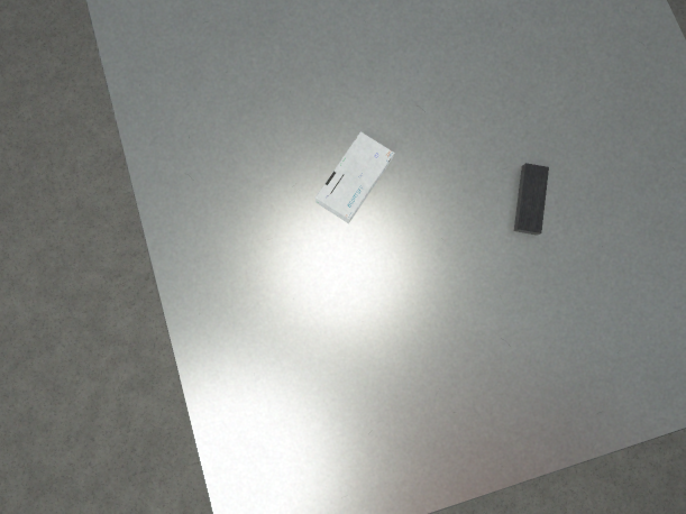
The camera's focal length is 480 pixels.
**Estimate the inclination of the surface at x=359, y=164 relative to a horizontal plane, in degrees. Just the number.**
0

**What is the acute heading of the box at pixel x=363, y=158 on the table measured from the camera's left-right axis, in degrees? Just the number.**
57

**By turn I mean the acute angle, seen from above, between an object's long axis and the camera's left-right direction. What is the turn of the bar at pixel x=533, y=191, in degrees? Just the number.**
80

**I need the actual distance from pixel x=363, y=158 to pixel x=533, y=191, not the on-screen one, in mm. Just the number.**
203

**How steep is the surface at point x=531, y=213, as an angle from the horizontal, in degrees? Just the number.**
0

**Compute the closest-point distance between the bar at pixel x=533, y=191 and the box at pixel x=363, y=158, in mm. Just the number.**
154

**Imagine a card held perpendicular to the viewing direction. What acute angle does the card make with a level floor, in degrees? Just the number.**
8

